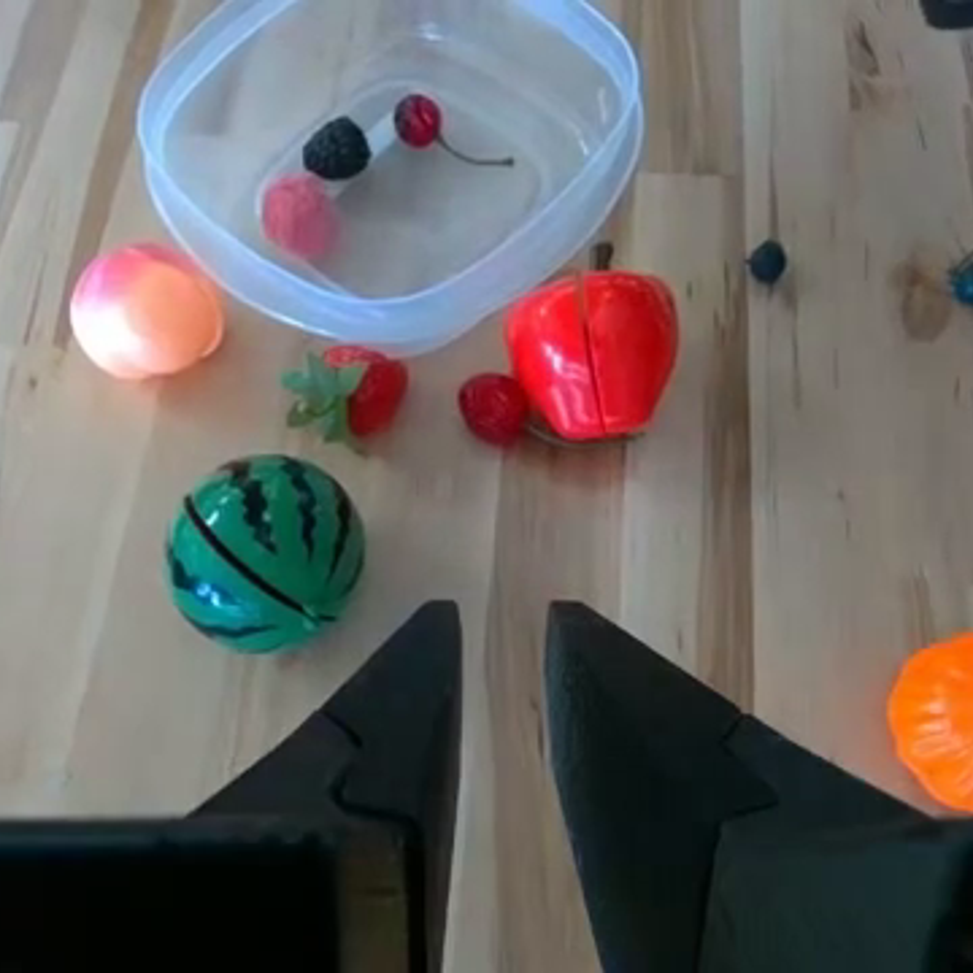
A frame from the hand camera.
Operator: In the image, which direction should the peach ball at x=144, y=312 be nudged to increase its distance from the strawberry at x=352, y=395, right or left?
Robot: left
Operator: Someone faces the lens and wants the peach ball at x=144, y=312. Starting from the strawberry at x=352, y=395, which way should they reach, their left or right?
Robot: right
Operator: Which side of the image has the tub at x=168, y=190 in it, right or left?
Robot: left
Operator: Turn the image a quarter turn counterclockwise. Which of the strawberry at x=352, y=395 or the striped green ball at x=263, y=552 would then be further right?
Robot: the striped green ball
